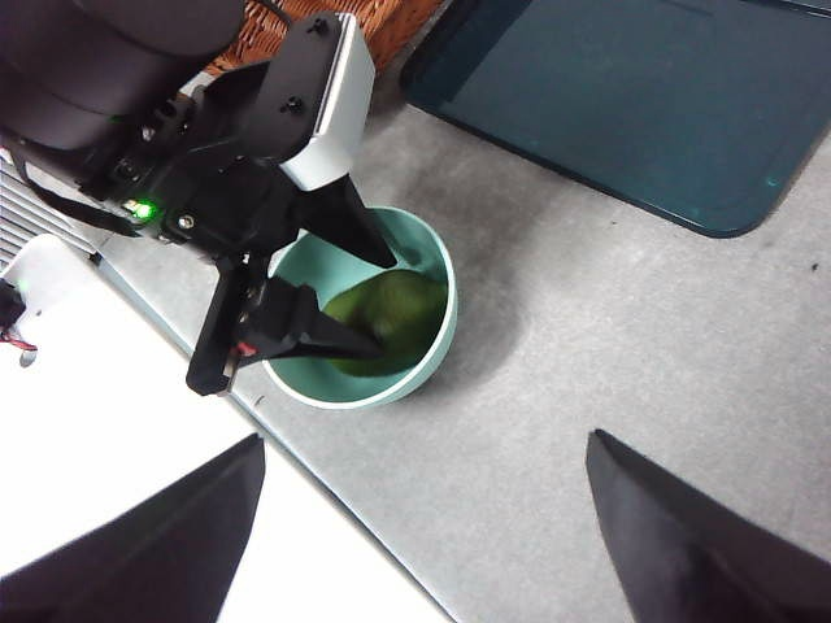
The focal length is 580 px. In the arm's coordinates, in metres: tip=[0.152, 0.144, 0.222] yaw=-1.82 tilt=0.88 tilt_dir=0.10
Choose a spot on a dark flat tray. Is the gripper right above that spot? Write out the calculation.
Dark flat tray: pixel (625, 105)
Spot straight below the gripper: (575, 530)
Offset right in the picture ≈ 0.057 m
Offset up in the picture ≈ 0.247 m
Picture right, in the arm's axes = (cos(yaw), sin(yaw)) = (cos(-1.82), sin(-1.82)) = (-0.247, -0.969)
Picture up, in the arm's axes = (-sin(yaw), cos(yaw)) = (0.969, -0.247)
Move = offset right * picture right + offset up * picture up = 0.057 * (-0.247, -0.969) + 0.247 * (0.969, -0.247) = (0.225, -0.116) m
Goal = tip + move = (0.152, 0.144) + (0.225, -0.116) = (0.377, 0.028) m
Distance to move = sqrt(0.225^2 + (-0.116)^2) = 0.253 m
Lined up (within 0.02 m)? 0.253 >= 0.02, so no
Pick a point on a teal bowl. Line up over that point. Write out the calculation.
Teal bowl: pixel (438, 348)
Spot straight below the gripper: (575, 530)
Offset right in the picture ≈ -0.052 m
Offset up in the picture ≈ 0.083 m
Picture right, in the arm's axes = (cos(yaw), sin(yaw)) = (cos(-1.82), sin(-1.82)) = (-0.247, -0.969)
Picture up, in the arm's axes = (-sin(yaw), cos(yaw)) = (0.969, -0.247)
Move = offset right * picture right + offset up * picture up = -0.052 * (-0.247, -0.969) + 0.083 * (0.969, -0.247) = (0.093, 0.030) m
Goal = tip + move = (0.152, 0.144) + (0.093, 0.030) = (0.245, 0.174) m
Distance to move = sqrt(0.093^2 + 0.030^2) = 0.098 m
Lined up before moving (within 0.02 m)? 0.098 >= 0.02, so no
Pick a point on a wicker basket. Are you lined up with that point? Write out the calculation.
Wicker basket: pixel (390, 22)
Spot straight below the gripper: (575, 530)
Offset right in the picture ≈ -0.088 m
Offset up in the picture ≈ 0.336 m
Picture right, in the arm's axes = (cos(yaw), sin(yaw)) = (cos(-1.82), sin(-1.82)) = (-0.247, -0.969)
Picture up, in the arm's axes = (-sin(yaw), cos(yaw)) = (0.969, -0.247)
Move = offset right * picture right + offset up * picture up = -0.088 * (-0.247, -0.969) + 0.336 * (0.969, -0.247) = (0.347, 0.002) m
Goal = tip + move = (0.152, 0.144) + (0.347, 0.002) = (0.499, 0.146) m
Distance to move = sqrt(0.347^2 + 0.002^2) = 0.347 m
Lined up (within 0.02 m)? 0.347 >= 0.02, so no
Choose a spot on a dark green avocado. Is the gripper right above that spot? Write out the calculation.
Dark green avocado: pixel (392, 316)
Spot straight below the gripper: (575, 530)
Offset right in the picture ≈ -0.077 m
Offset up in the picture ≈ 0.103 m
Picture right, in the arm's axes = (cos(yaw), sin(yaw)) = (cos(-1.82), sin(-1.82)) = (-0.247, -0.969)
Picture up, in the arm's axes = (-sin(yaw), cos(yaw)) = (0.969, -0.247)
Move = offset right * picture right + offset up * picture up = -0.077 * (-0.247, -0.969) + 0.103 * (0.969, -0.247) = (0.119, 0.049) m
Goal = tip + move = (0.152, 0.144) + (0.119, 0.049) = (0.271, 0.193) m
Distance to move = sqrt(0.119^2 + 0.049^2) = 0.129 m
Lined up (within 0.02 m)? 0.129 >= 0.02, so no
